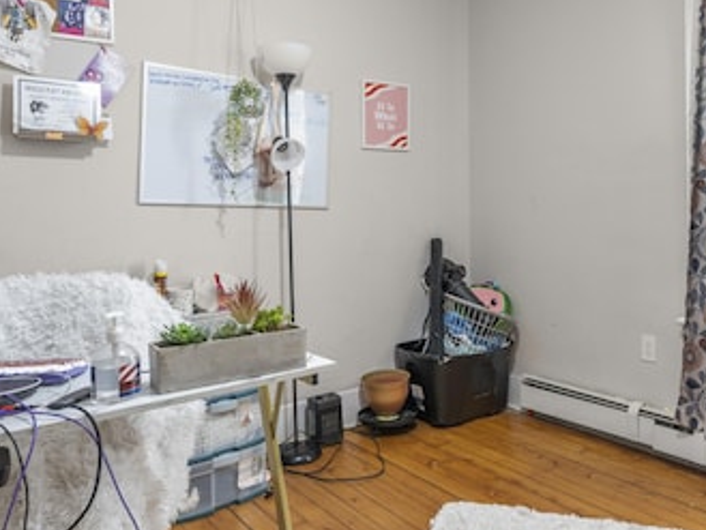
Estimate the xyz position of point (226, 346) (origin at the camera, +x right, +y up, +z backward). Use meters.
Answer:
(-0.26, -0.17, -1.40)

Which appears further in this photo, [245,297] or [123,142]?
[123,142]

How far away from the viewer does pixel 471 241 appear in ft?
11.9

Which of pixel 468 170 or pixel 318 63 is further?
pixel 468 170

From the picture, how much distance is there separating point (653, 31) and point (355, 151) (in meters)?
1.53

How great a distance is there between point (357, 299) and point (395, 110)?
103 cm

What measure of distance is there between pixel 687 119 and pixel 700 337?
0.91 m

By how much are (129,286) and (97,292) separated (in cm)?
8

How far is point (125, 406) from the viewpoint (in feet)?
4.23

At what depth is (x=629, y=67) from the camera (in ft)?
8.66

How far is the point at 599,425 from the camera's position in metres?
2.88

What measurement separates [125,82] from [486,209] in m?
1.98

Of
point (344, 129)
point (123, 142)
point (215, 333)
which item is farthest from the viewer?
point (344, 129)

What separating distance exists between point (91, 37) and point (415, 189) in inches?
68.0

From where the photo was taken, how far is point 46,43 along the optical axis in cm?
235

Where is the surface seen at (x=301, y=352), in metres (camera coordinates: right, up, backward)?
(-0.11, -0.20, -1.51)

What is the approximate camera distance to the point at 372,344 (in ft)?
10.9

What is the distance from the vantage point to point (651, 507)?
2.23 metres

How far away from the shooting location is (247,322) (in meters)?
1.49

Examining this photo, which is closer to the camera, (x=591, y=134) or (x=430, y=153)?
(x=591, y=134)

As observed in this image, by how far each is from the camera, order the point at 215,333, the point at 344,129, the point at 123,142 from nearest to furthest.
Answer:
the point at 215,333, the point at 123,142, the point at 344,129

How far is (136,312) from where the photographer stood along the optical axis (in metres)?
1.83

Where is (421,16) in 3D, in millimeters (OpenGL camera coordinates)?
(391, 1406, -3317)
